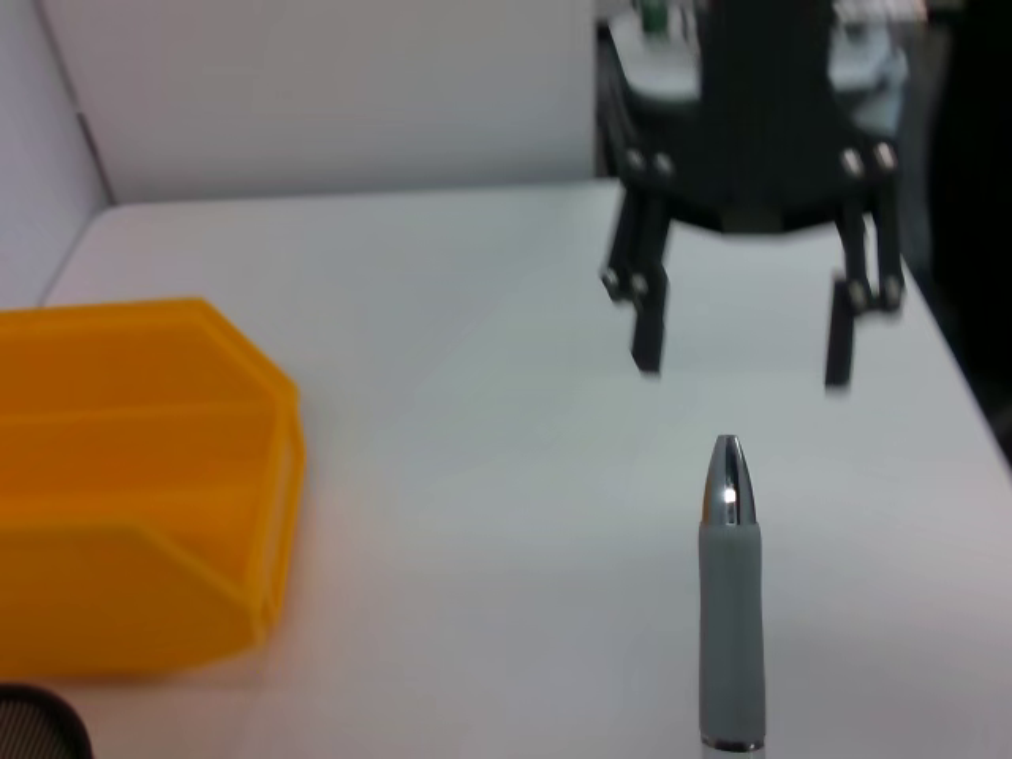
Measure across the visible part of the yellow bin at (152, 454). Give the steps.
True size ≈ 17.0 cm
Opposite edges: (152, 302), (152, 672)
Size in pixels = 672 - 302 = 370 px
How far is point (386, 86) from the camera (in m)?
0.719
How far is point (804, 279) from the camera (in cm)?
64.3
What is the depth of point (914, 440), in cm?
53.4
